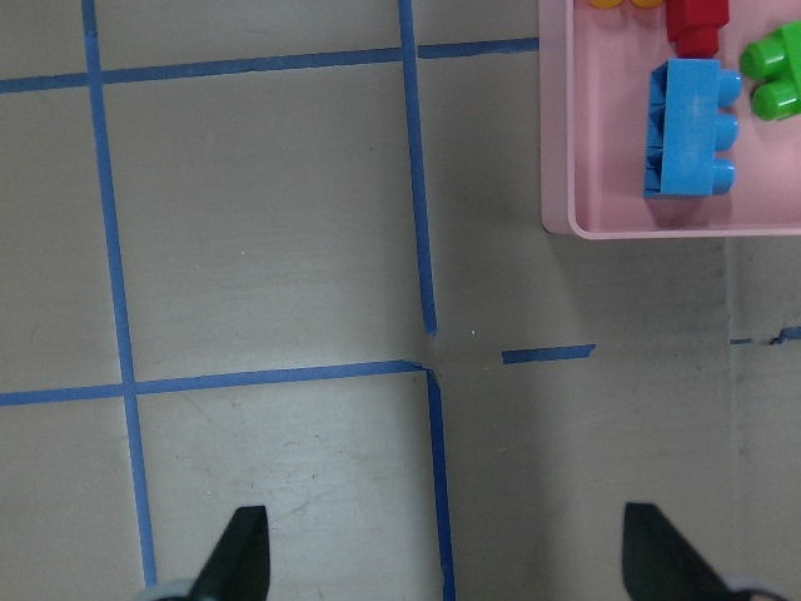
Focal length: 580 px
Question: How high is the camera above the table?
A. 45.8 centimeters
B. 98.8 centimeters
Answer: A. 45.8 centimeters

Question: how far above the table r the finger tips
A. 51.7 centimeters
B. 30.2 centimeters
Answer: B. 30.2 centimeters

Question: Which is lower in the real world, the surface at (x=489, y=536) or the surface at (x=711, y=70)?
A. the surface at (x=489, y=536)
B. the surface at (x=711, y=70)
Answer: A. the surface at (x=489, y=536)

